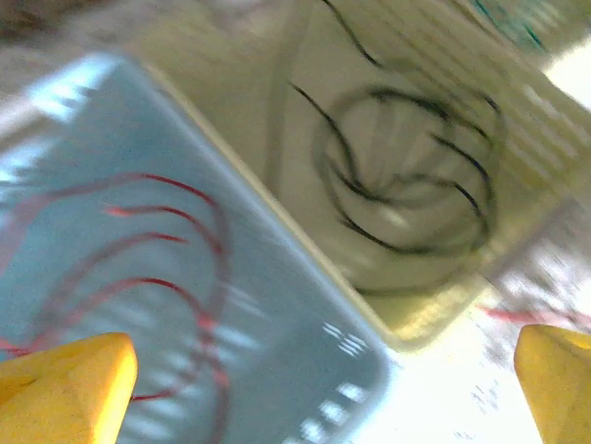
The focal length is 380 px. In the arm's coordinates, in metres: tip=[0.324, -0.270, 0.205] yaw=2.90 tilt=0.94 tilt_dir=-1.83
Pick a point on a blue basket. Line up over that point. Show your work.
Blue basket: pixel (265, 386)
Spot straight below the gripper: (317, 388)
Offset right in the picture: about -0.035 m
Offset up in the picture: about 0.001 m
Picture right, in the arm's axes = (cos(yaw), sin(yaw)) = (cos(2.90), sin(2.90)) = (-0.971, 0.239)
Picture up, in the arm's axes = (-sin(yaw), cos(yaw)) = (-0.239, -0.971)
Move = offset right * picture right + offset up * picture up = -0.035 * (-0.971, 0.239) + 0.001 * (-0.239, -0.971) = (0.034, -0.009) m
New position = tip + move = (0.324, -0.270) + (0.034, -0.009) = (0.358, -0.279) m
Length of the move = sqrt(0.034^2 + (-0.009)^2) = 0.035 m
Lined up to begin with (within 0.02 m)? 0.035 >= 0.02, so no
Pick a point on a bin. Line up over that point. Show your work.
Bin: pixel (440, 312)
Spot straight below the gripper: (317, 388)
Offset right in the picture: about 0.067 m
Offset up in the picture: about 0.034 m
Picture right, in the arm's axes = (cos(yaw), sin(yaw)) = (cos(2.90), sin(2.90)) = (-0.971, 0.239)
Picture up, in the arm's axes = (-sin(yaw), cos(yaw)) = (-0.239, -0.971)
Move = offset right * picture right + offset up * picture up = 0.067 * (-0.971, 0.239) + 0.034 * (-0.239, -0.971) = (-0.073, -0.017) m
New position = tip + move = (0.324, -0.270) + (-0.073, -0.017) = (0.251, -0.287) m
Length of the move = sqrt((-0.073)^2 + (-0.017)^2) = 0.075 m
Lined up to begin with (within 0.02 m)? 0.075 >= 0.02, so no
